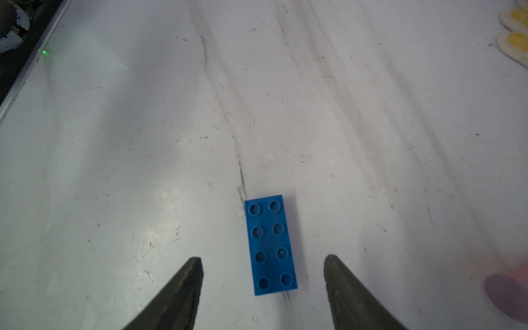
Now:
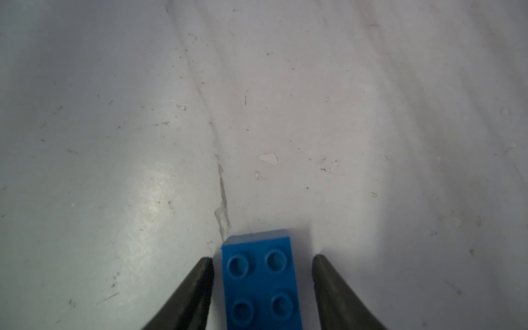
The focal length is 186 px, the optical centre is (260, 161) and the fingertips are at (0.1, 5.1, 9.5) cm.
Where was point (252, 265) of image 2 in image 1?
[261, 208]
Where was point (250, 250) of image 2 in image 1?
[260, 201]
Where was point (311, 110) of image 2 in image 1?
[294, 127]
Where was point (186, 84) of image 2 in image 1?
[217, 114]
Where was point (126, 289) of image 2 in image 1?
[185, 235]
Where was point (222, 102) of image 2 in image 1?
[240, 124]
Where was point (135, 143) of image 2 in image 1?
[188, 149]
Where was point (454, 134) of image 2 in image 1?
[380, 138]
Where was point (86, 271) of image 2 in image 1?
[160, 226]
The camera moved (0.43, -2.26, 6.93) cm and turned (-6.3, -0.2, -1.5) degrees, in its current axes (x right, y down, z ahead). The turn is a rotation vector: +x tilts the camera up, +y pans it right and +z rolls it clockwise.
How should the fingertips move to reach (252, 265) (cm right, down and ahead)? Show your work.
Same point in image 1: (261, 208)
Lens distortion: small
Without the rotation = (261, 208) rotated by (6.3, 0.2, 1.5) degrees = (261, 187)
Parallax in y = 187 - 265 = -78 px
Pixels from centre = 187 - 161 = 26 px
Depth = (focal length × move down - pixels from centre × move ahead) / parallax = (186 × (-2.26) - 26 × 6.93) / (-78) = (-420.36 - 180.18) / (-78) = -600.54 / (-78) = 7.7 cm
Right of the camera ≈ -0.4 cm
Down from the camera ≈ 4.0 cm
From the fingertips = (right, down, depth) - fingertips = (-0.4, 4.0, 7.7) - (0.1, 5.1, 9.5) = (-0.5, -1.1, -1.8) cm
If I closed now, would that point be between the fingertips? maybe
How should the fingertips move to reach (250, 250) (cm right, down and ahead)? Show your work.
Same point in image 1: (260, 201)
Lens distortion: small
Without the rotation = (260, 201) rotated by (6.3, 0.2, 1.5) degrees = (260, 180)
Parallax in y = 180 - 250 = -70 px
Pixels from centre = 180 - 161 = 19 px
Depth = (focal length × move down - pixels from centre × move ahead) / parallax = (186 × (-2.26) - 19 × 6.93) / (-70) = (-420.36 - 131.67) / (-70) = -552.03 / (-70) = 7.9 cm
Right of the camera ≈ -0.4 cm
Down from the camera ≈ 3.5 cm
From the fingertips = (right, down, depth) - fingertips = (-0.4, 3.5, 7.9) - (0.1, 5.1, 9.5) = (-0.5, -1.6, -1.6) cm
If I closed now, would that point be between the fingertips? no
